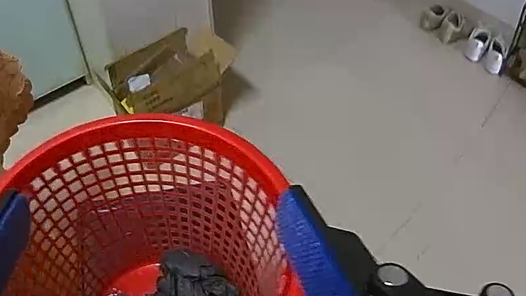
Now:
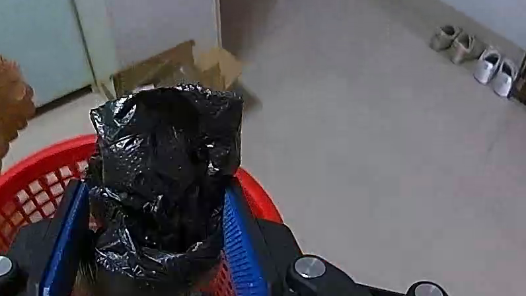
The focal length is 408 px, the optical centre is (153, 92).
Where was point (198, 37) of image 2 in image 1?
[191, 25]
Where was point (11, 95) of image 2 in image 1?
[11, 89]
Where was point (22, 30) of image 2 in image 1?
[15, 25]
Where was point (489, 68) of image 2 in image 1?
[480, 46]
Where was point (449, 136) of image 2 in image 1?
[442, 114]
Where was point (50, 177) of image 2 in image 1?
[63, 163]
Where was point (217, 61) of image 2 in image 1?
[211, 48]
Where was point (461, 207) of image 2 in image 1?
[457, 184]
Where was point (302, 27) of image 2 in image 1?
[292, 11]
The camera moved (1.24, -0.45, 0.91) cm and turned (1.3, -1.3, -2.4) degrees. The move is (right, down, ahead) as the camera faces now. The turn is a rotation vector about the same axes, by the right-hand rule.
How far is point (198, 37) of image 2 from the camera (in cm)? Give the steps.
Same point in image 1: (191, 25)
Lens distortion: small
Without the rotation = (191, 25) rotated by (-1.3, 1.3, 2.4) degrees = (203, 36)
Parallax in x = 203 - 198 = 5 px, too small to triangulate
Depth ≈ 114.1 cm
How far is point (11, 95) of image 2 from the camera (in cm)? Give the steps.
Same point in image 1: (11, 89)
Lens distortion: too large to triangulate
Depth ≈ 64.7 cm
